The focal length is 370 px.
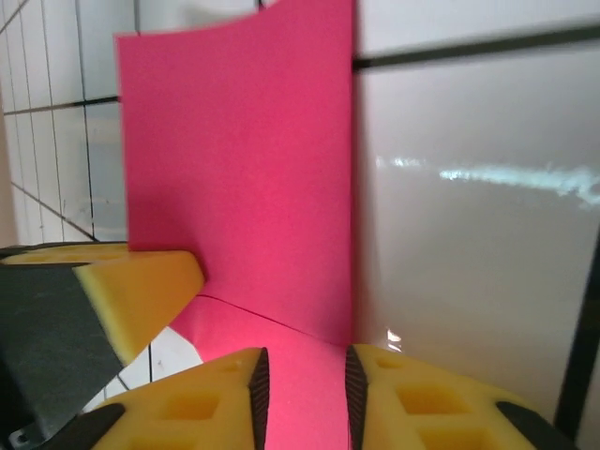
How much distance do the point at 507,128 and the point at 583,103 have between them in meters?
0.012

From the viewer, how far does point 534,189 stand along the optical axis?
2.75 inches

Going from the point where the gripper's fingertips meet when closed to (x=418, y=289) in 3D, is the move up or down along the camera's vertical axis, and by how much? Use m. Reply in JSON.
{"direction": "up", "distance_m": 0.020}

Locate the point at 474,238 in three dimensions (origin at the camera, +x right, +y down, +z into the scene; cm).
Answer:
(3.8, 0.2, 7.9)

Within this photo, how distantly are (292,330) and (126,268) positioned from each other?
0.188 ft

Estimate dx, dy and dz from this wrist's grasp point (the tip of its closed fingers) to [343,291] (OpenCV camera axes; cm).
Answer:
(1.0, -1.7, 1.2)

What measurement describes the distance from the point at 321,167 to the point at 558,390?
74mm

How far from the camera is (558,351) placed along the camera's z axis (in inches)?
2.76

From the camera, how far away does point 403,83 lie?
87mm

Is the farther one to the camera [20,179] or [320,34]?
[20,179]

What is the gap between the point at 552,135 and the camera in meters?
0.067

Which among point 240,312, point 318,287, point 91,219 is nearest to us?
point 318,287

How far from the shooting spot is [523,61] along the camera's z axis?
0.225 feet

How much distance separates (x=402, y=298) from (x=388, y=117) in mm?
45

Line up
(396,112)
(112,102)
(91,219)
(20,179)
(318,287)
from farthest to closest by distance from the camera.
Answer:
(20,179), (91,219), (112,102), (318,287), (396,112)

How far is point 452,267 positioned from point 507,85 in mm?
39

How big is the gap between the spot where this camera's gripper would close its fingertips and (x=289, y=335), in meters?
0.028

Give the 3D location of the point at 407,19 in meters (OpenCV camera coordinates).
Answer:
(0.025, -0.048, 0.084)

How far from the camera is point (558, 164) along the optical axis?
0.219 ft

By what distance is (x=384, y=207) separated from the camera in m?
0.094

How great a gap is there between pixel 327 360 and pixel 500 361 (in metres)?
0.048

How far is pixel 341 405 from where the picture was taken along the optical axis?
0.351 ft

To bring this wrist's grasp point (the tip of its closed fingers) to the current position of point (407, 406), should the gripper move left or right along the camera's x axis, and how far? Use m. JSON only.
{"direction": "right", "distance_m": 0.018}

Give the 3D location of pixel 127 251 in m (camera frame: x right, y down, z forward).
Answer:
(-0.066, 0.009, 0.141)

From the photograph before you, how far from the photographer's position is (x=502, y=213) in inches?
2.93

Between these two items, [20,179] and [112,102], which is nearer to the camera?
[112,102]

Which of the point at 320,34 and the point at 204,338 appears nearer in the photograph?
the point at 320,34
